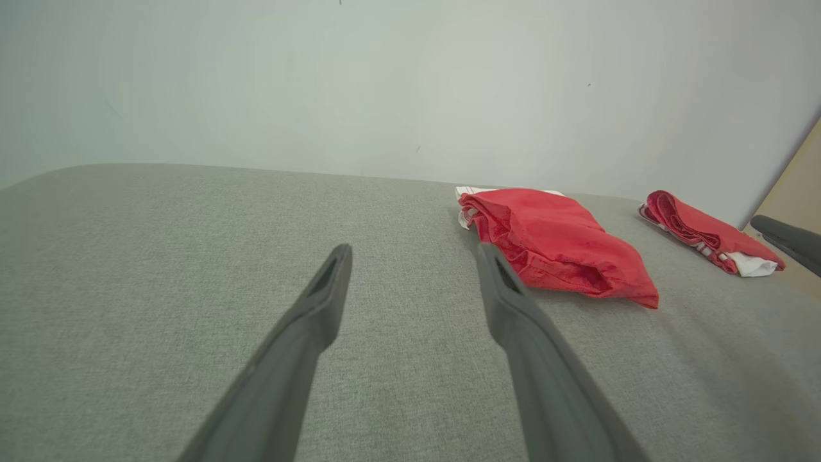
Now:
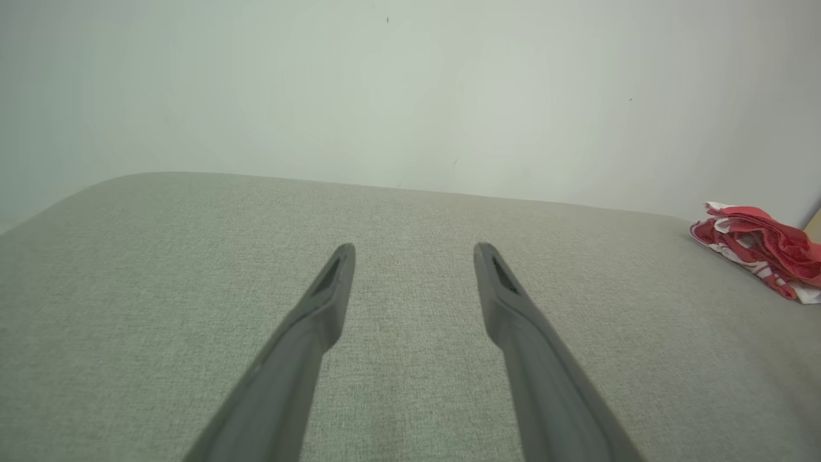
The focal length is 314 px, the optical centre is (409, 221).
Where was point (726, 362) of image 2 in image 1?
[662, 335]
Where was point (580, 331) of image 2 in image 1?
hidden
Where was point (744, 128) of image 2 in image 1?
[696, 113]
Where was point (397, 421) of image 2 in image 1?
[320, 404]
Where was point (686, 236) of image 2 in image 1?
[636, 216]
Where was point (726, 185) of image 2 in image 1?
[681, 169]
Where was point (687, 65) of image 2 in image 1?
[641, 51]
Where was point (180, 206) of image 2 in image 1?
[114, 197]
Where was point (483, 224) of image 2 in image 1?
[434, 208]
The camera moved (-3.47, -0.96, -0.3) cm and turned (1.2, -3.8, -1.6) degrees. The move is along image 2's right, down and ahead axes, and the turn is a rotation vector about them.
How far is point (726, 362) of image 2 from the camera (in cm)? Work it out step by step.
In image 1: (662, 335)
Lens distortion: too large to triangulate
Depth: about 25.4 cm
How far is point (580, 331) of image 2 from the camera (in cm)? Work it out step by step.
In image 1: hidden, so can't triangulate
Depth: about 25.3 cm
